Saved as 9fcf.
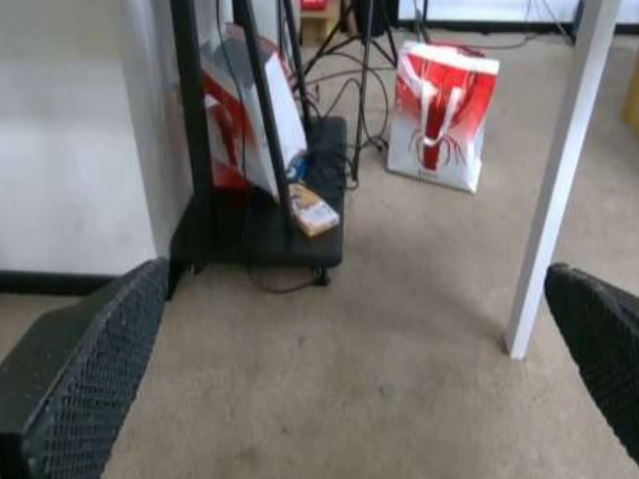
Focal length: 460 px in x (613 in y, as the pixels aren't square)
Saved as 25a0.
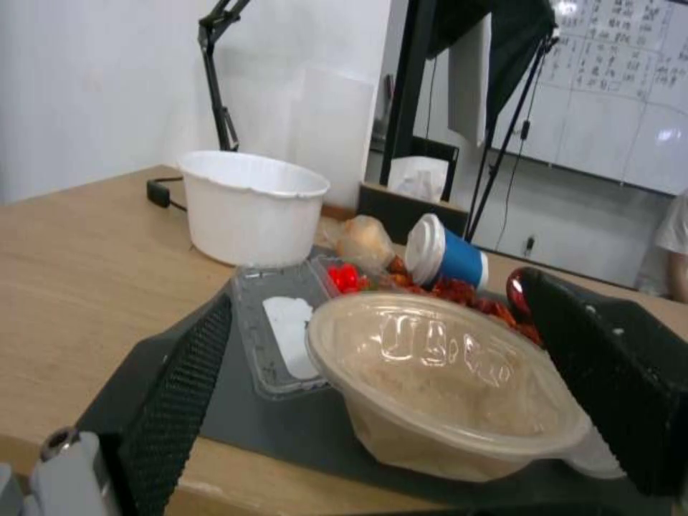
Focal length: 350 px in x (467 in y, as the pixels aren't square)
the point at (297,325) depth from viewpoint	0.38 m.
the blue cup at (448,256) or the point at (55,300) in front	The point at (55,300).
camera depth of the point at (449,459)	0.23 m.
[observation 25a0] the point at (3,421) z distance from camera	0.22 m.
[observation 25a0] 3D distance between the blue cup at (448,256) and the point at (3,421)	0.48 m.
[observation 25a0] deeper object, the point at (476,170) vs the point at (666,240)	The point at (476,170).
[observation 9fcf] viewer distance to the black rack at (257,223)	1.18 m.
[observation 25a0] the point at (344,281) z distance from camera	0.45 m.
